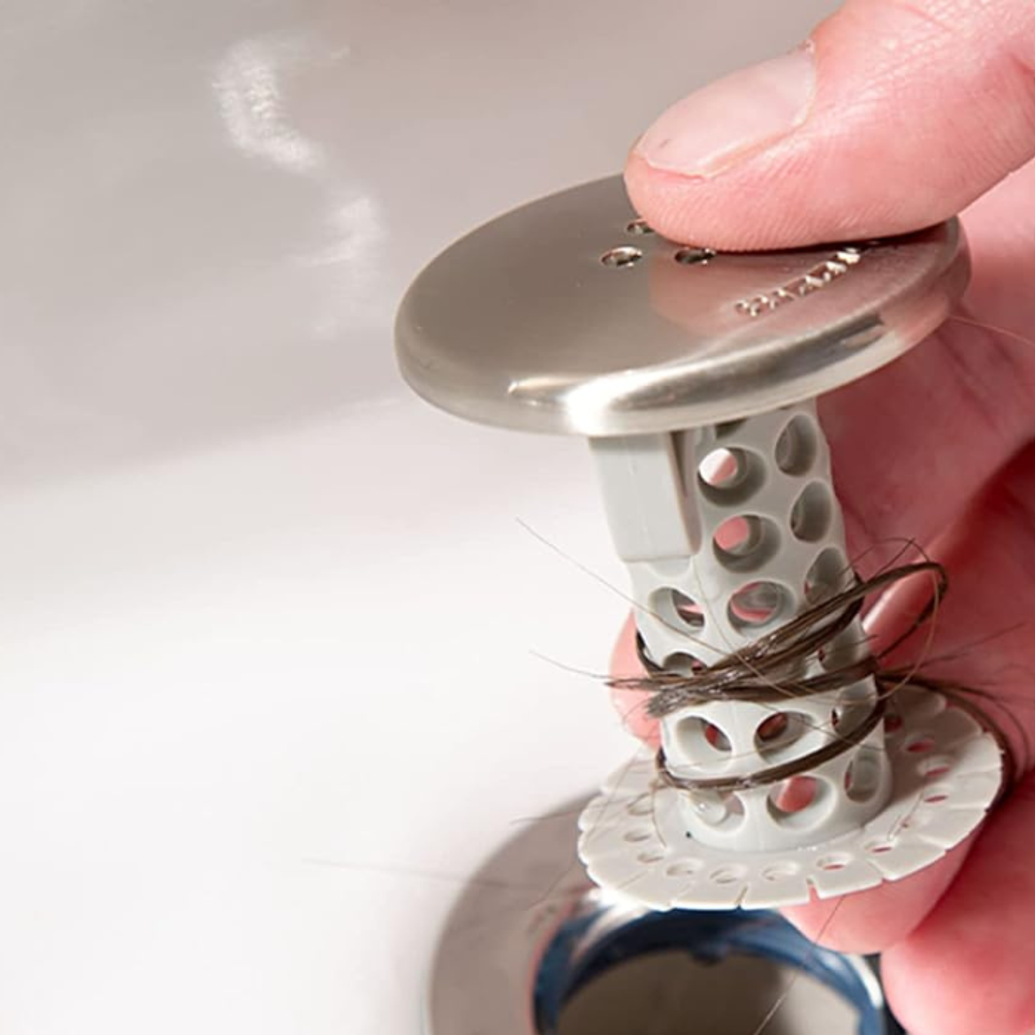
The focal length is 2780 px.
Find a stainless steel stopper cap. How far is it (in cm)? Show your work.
Pixel: (658, 320)
Edges: (398, 330), (963, 289)
Span in pixels = √((963 - 398)² + (330 - 289)²) = 566 px
Real span ≈ 4.9 cm
Distance = focal length × real span / span in pixels = 2780 × 4.9 / 566 = 24.1 cm
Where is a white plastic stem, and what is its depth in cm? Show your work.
Pixel: (729, 595)
Edges: (701, 428), (797, 847)
Span in pixels = √((797 - 701)² + (847 - 428)²) = 430 px
Real span ≈ 4.0 cm
Distance = focal length × real span / span in pixels = 2780 × 4.0 / 430 = 25.9 cm
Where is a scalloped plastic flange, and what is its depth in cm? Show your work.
Pixel: (822, 870)
Edges: (592, 870), (1000, 778)
Span in pixels = √((1000 - 592)² + (870 - 778)²) = 418 px
Real span ≈ 4.0 cm
Distance = focal length × real span / span in pixels = 2780 × 4.0 / 418 = 26.6 cm
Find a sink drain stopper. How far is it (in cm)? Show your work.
Pixel: (717, 530)
Edges: (601, 184), (845, 892)
Span in pixels = √((845 - 601)² + (892 - 184)²) = 749 px
Real span ≈ 6.9 cm
Distance = focal length × real span / span in pixels = 2780 × 6.9 / 749 = 25.6 cm
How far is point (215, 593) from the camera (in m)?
0.346
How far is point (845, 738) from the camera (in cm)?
26.4
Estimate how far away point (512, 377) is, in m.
0.234
